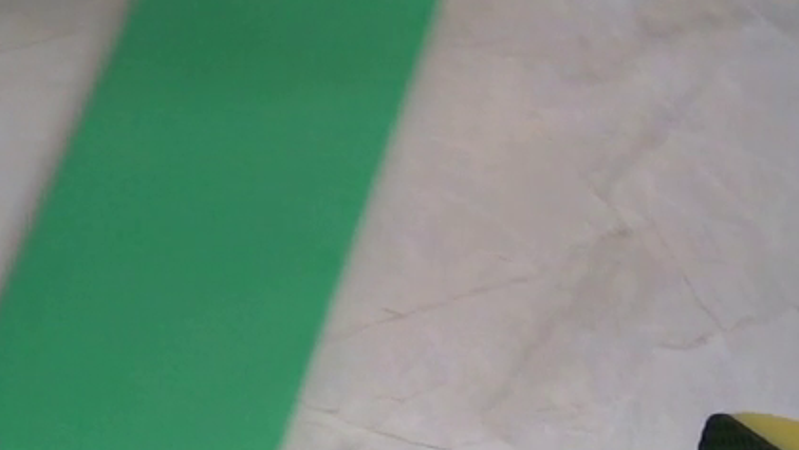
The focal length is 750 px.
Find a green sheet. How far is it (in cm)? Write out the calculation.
Position in the image: (143, 356)
Edge pixels: (64, 156), (339, 275)
Span in the image = √((339 - 64)² + (275 - 156)²) = 300 px
Physical span ≈ 9.9 cm
Depth = focal length · physical span / span in the image = 750 · 9.9 / 300 = 24.8 cm
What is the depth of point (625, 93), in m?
0.292
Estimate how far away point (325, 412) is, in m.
0.252
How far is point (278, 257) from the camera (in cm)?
25.3
